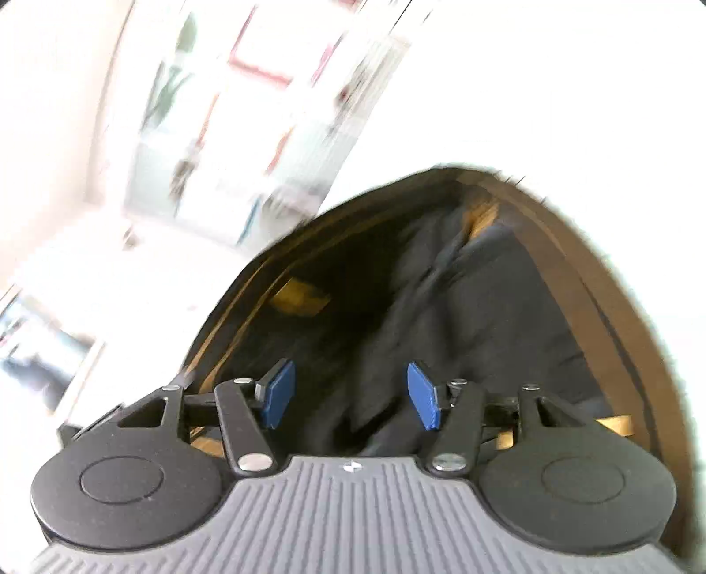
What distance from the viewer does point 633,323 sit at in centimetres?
11.1

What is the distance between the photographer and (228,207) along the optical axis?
2.506m

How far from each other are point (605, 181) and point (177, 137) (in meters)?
2.716

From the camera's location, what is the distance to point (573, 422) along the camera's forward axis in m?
0.068

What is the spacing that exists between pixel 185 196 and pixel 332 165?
1275 mm

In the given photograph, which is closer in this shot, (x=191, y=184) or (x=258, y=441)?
(x=258, y=441)

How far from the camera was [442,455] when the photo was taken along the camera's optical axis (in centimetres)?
6.2

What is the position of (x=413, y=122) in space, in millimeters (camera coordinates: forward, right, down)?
(587, 119, -331)

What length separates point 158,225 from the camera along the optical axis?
8.385 feet

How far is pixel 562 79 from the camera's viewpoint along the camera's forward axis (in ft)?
0.668

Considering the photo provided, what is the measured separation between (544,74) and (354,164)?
0.817 metres

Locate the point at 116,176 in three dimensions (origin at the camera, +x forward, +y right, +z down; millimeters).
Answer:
(2246, -2102, -996)

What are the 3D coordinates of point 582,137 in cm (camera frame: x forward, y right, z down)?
(17.4, 16.4, -10.8)

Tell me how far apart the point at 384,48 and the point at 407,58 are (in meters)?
1.034

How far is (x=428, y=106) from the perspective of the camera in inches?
21.10

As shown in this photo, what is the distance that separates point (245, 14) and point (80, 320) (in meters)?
2.302

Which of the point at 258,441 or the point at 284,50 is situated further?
the point at 284,50

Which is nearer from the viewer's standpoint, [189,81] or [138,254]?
[189,81]

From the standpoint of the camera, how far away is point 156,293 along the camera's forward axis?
2.122 meters

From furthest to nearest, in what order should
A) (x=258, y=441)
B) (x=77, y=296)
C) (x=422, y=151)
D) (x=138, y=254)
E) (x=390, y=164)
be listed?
(x=138, y=254), (x=77, y=296), (x=390, y=164), (x=422, y=151), (x=258, y=441)

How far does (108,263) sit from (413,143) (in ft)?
8.181

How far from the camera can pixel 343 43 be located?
1679 mm

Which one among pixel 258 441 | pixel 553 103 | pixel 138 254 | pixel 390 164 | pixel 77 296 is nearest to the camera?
pixel 258 441
